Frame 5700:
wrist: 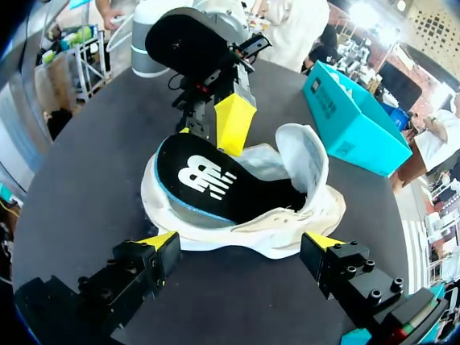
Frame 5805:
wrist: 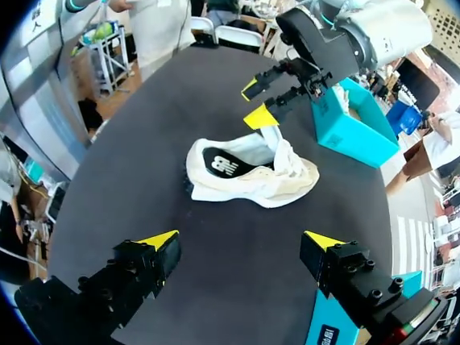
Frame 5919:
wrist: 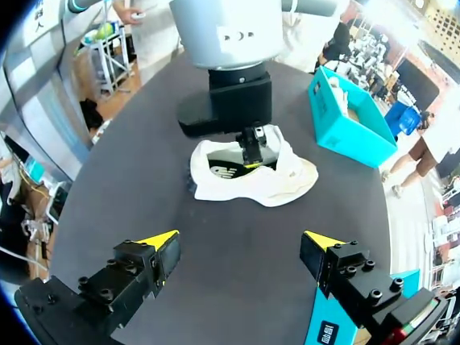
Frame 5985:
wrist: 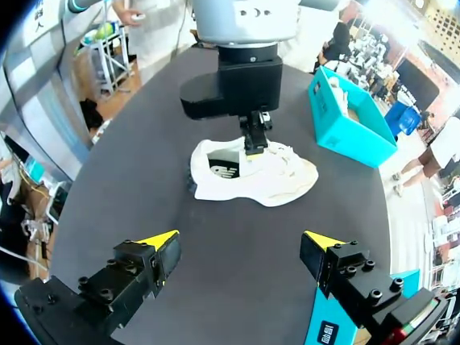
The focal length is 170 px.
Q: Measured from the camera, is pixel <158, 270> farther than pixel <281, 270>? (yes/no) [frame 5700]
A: No.
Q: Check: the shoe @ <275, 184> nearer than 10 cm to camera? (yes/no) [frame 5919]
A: No.
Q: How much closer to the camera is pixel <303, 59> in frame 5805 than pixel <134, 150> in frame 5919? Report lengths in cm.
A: 21 cm.
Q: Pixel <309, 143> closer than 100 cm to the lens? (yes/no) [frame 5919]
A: Yes.
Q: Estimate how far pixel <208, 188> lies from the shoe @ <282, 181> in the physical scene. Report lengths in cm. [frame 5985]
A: Roughly 15 cm.
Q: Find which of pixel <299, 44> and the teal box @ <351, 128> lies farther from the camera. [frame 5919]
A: Pixel <299, 44>.
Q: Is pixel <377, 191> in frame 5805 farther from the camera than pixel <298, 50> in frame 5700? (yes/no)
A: No.
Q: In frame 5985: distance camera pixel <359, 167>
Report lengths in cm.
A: Roughly 47 cm.
